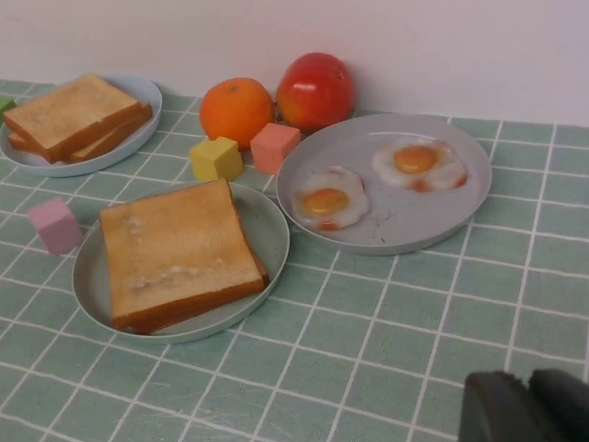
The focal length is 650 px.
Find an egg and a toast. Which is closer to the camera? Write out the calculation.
Egg: pixel (330, 199), depth ≈ 58.0 cm
Toast: pixel (186, 267), depth ≈ 50.9 cm
Comparison: 50.9 < 58.0
Closer to the camera: toast
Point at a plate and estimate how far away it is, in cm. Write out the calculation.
Location: (413, 218)
Edges: (276, 184), (490, 184)
Apparent size = 490 - 276 = 214 px
Real size ≈ 18.5 cm
Distance from the camera = focal length × real size / apparent size = 650 × 18.5 / 214 = 56.2 cm
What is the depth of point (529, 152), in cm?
59.3
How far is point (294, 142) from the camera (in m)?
0.623
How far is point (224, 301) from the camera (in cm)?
50.9
